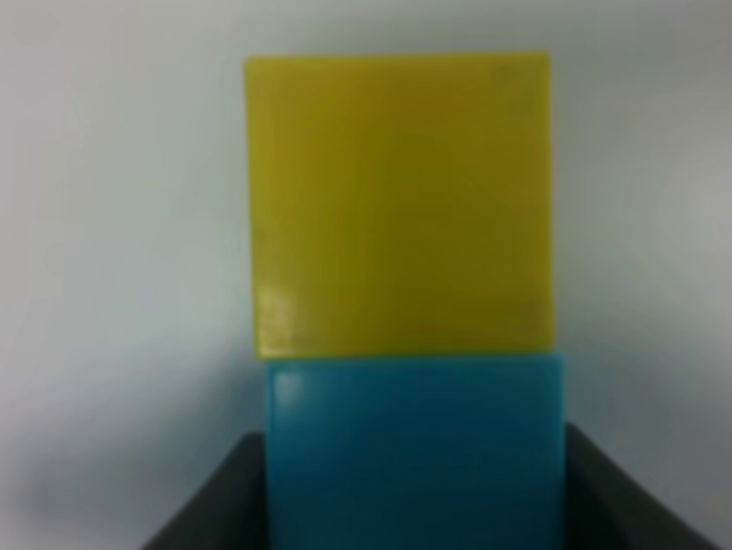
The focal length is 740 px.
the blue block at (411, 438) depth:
11 centimeters.
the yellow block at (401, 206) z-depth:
11 centimeters.
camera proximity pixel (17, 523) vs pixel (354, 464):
Pixel (354, 464).
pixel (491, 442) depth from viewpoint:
11 centimeters.
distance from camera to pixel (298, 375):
11 centimeters.
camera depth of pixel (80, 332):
14 centimeters.
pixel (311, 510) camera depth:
11 centimeters.
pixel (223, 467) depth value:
10 centimeters.
